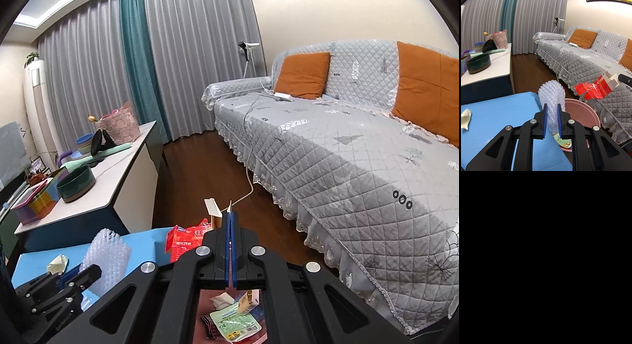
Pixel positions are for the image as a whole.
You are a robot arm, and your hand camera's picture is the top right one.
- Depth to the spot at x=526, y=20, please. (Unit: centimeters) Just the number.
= 144.2
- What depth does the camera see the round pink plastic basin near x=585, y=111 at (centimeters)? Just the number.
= 34.6
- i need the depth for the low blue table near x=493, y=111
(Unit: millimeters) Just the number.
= 239
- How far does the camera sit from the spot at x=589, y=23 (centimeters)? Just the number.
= 105.0
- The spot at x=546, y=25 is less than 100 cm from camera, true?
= No.
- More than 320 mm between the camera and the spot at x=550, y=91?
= No.
